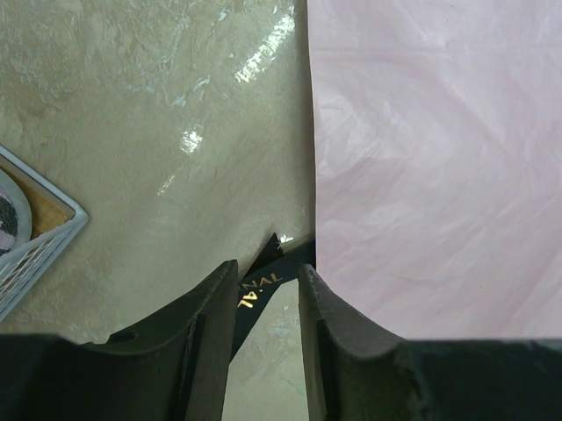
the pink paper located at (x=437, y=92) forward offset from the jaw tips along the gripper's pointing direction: 11 centimeters
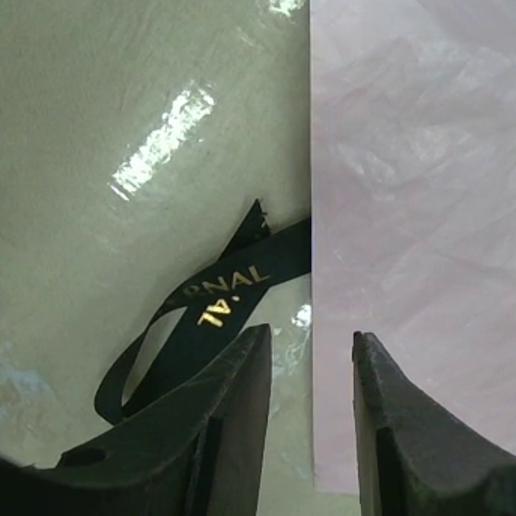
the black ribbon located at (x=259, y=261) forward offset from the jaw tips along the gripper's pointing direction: 7 centimeters
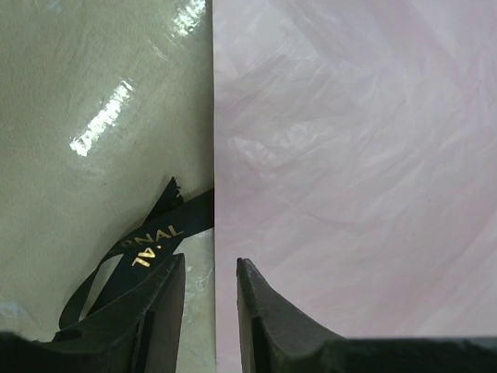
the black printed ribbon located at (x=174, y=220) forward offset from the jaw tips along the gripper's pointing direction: 5 centimeters
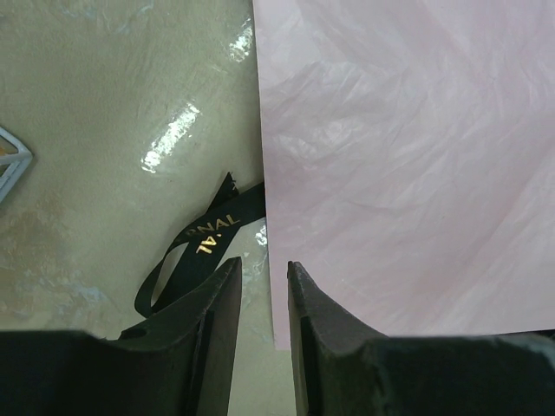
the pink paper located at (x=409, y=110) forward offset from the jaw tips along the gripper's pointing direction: 10 centimeters
